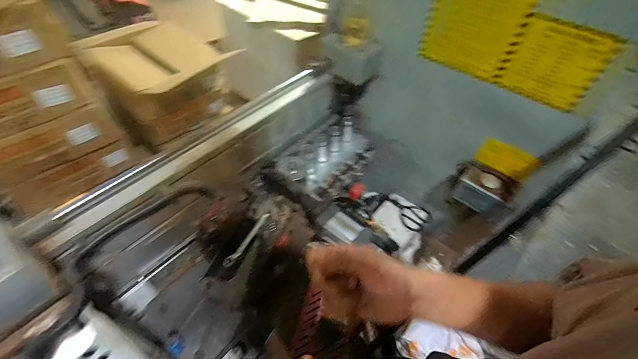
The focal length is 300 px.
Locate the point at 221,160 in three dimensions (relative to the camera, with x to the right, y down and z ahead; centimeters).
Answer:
(-24.0, -4.6, 73.0)

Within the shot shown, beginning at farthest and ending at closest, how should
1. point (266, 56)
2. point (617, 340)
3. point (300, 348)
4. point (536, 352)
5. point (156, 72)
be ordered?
point (266, 56) → point (156, 72) → point (300, 348) → point (536, 352) → point (617, 340)

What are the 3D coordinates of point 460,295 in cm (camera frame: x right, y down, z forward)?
(16.7, 13.7, 35.1)

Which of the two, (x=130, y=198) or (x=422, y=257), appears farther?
(x=422, y=257)

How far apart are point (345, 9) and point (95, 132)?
105.7 cm

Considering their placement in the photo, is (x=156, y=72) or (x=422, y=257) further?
(x=156, y=72)

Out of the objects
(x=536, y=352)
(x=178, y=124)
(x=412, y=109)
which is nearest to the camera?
(x=536, y=352)

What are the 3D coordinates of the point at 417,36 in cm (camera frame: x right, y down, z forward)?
(26.5, -38.6, 79.9)

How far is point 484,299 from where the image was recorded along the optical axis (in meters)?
0.364

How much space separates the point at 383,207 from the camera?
110.3 centimetres

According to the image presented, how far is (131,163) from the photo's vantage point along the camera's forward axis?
130.0 cm

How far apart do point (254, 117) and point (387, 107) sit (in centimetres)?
44.9

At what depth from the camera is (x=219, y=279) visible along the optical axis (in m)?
0.630

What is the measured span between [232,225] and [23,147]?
0.859 meters

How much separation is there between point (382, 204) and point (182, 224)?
2.244 feet

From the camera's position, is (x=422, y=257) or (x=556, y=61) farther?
(x=422, y=257)

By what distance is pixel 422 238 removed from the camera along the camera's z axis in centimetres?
114.5

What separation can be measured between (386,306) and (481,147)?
644mm

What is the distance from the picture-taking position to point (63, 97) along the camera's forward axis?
104.0cm

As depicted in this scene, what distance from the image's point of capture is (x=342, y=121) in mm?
1034

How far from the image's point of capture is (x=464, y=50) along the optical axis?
738 millimetres

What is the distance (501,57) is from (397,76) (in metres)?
0.289

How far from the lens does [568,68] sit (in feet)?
1.903
